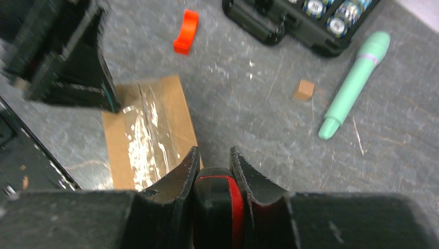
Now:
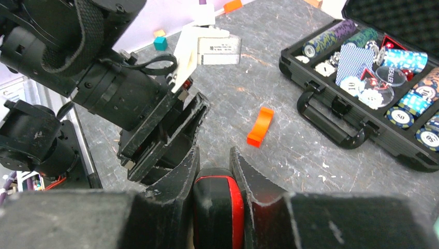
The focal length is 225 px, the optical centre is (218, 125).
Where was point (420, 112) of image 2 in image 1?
[331, 1]
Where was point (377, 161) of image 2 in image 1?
[296, 54]
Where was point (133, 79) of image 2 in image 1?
out of view
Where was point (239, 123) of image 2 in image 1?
[164, 31]
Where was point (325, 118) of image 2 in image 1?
[250, 17]
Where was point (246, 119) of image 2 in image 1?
[170, 26]
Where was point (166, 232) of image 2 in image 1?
on the gripper
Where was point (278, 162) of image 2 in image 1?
[208, 67]
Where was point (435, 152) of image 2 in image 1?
[339, 38]
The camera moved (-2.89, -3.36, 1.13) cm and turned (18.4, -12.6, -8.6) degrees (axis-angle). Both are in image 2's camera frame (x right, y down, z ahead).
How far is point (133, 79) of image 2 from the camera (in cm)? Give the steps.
Same point in image 1: out of view, so can't triangulate
Estimated depth ≈ 19.1 cm
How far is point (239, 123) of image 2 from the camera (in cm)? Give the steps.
Same point in image 1: (164, 31)
Lens distortion: small
Without the rotation = (164, 31) rotated by (-18.4, 12.6, 8.6) degrees = (225, 107)
Shift in y = 107 - 123 = -16 px
Pixels from centre = 107 - 125 = -18 px
Depth = (focal length × move down - pixels from centre × move ahead) / shift = (225 × (-3.36) - (-18) × 1.13) / (-16) = (-756 - (-20.34)) / (-16) = -735.66 / (-16) = 46.0 cm
